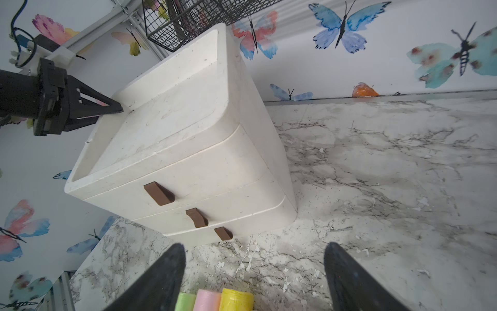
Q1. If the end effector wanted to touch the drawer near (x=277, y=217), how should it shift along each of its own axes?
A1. right: 45 mm, down: 137 mm and forward: 162 mm

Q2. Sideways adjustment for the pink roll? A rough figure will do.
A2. left: 68 mm

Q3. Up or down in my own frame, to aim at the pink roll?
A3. down

